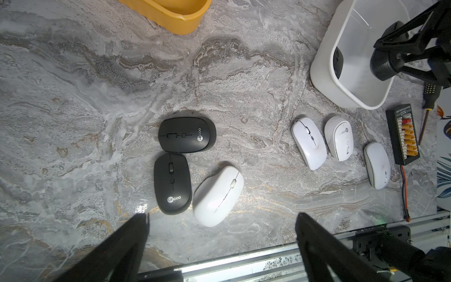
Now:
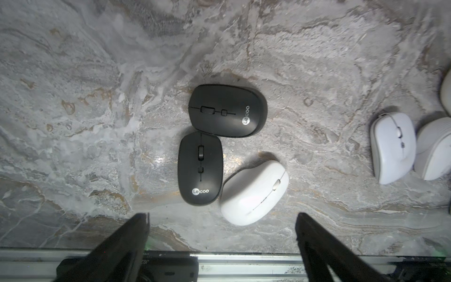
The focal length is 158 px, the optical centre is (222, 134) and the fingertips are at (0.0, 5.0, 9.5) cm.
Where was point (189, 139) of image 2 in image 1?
[161, 159]
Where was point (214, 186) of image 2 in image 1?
[185, 193]
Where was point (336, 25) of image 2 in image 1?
[249, 71]
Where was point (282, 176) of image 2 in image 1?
[237, 176]
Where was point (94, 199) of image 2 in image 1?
[81, 230]
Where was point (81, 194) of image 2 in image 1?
[69, 227]
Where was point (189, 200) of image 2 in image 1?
[166, 209]
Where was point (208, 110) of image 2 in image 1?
[172, 135]
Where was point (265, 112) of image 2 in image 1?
[214, 131]
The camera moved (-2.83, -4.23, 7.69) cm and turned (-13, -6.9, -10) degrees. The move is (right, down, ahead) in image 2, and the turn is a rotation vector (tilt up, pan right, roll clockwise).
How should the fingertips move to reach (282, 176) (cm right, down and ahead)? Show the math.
Match in image 1: (237, 176)
Lens distortion: small
With the camera's turn undone = (237, 176) rotated by (13, 6.9, 10) degrees = (251, 143)
Parallax in y = 143 − 176 = -33 px
Pixels from centre = 143 − 134 = 9 px
Depth = (focal length × move down − pixels from centre × move ahead) ÷ parallax = (158 × (-4.23) − 9 × 7.69) ÷ (-33) = (-668.34 − 69.21) ÷ (-33) = -737.55 ÷ (-33) = 22.3 cm
Right of the camera ≈ 8.5 cm
Down from the camera ≈ 5.6 cm
From the fingertips = (right, down, depth) − fingertips = (8.5, 5.6, 22.3) − (0.0, 5.0, 9.5) = (8.5, 0.6, 12.8) cm
Would the fingertips close on that exact spot? no
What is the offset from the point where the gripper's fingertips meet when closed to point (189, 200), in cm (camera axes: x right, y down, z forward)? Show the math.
Match in image 1: (166, 209)
Lens distortion: small
With the camera's turn undone = (166, 209) rotated by (13, 6.9, 10) degrees = (182, 159)
Parallax in y = 159 − 200 = -41 px
Pixels from centre = 159 − 134 = 25 px
Depth = (focal length × move down − pixels from centre × move ahead) ÷ parallax = (158 × (-4.23) − 25 × 7.69) ÷ (-41) = (-668.34 − 192.25) ÷ (-41) = -860.59 ÷ (-41) = 21.0 cm
Right of the camera ≈ -4.4 cm
Down from the camera ≈ 8.3 cm
From the fingertips = (right, down, depth) − fingertips = (-4.4, 8.3, 21.0) − (0.0, 5.0, 9.5) = (-4.4, 3.3, 11.5) cm
Would the fingertips close on that exact spot? no
